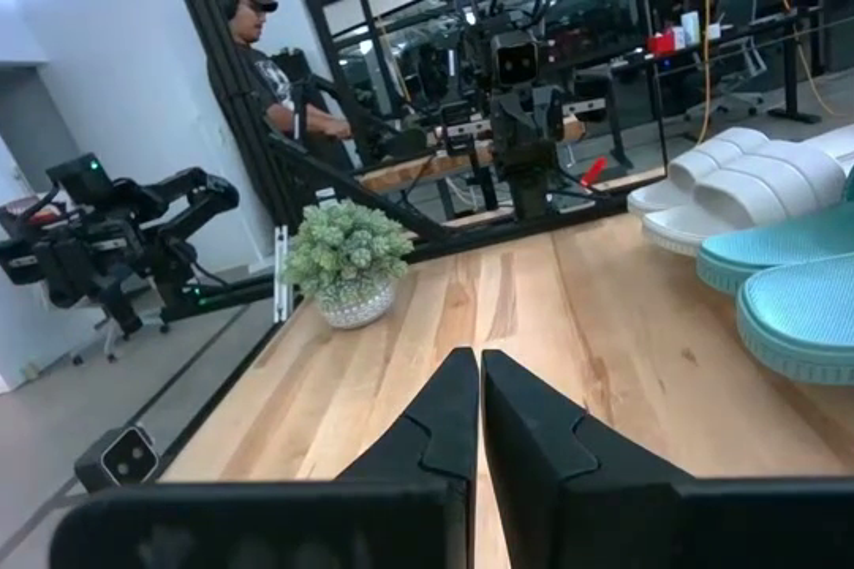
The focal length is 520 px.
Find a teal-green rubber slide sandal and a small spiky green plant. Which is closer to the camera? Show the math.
Teal-green rubber slide sandal: at (842, 315), depth ≈ 26.9 cm
Small spiky green plant: at (350, 244), depth ≈ 56.1 cm
Depths: 26.9 < 56.1
Closer: teal-green rubber slide sandal
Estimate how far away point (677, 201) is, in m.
0.520
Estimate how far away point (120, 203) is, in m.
0.768
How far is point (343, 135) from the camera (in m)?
2.007
